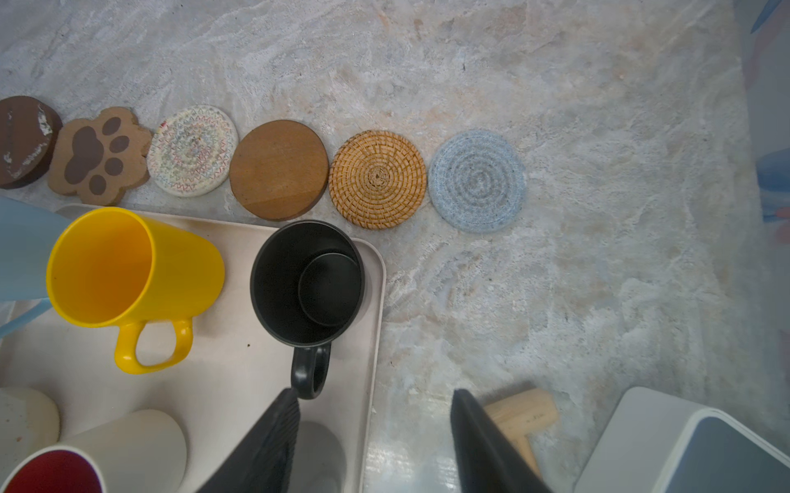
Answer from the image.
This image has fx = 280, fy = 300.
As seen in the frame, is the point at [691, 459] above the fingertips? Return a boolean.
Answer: false
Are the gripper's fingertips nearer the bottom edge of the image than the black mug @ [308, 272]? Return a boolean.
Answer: true
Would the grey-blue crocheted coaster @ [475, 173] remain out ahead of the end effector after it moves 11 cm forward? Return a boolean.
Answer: true
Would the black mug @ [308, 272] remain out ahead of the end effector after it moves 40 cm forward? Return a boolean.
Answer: false
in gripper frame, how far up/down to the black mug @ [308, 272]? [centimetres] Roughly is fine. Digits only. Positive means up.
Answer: -6
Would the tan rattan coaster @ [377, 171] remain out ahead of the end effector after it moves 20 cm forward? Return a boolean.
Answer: true
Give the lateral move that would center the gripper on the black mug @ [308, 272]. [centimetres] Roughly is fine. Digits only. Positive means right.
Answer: -6
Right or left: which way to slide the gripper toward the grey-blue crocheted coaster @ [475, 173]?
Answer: right
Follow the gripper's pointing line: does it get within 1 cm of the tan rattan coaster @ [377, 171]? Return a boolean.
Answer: false
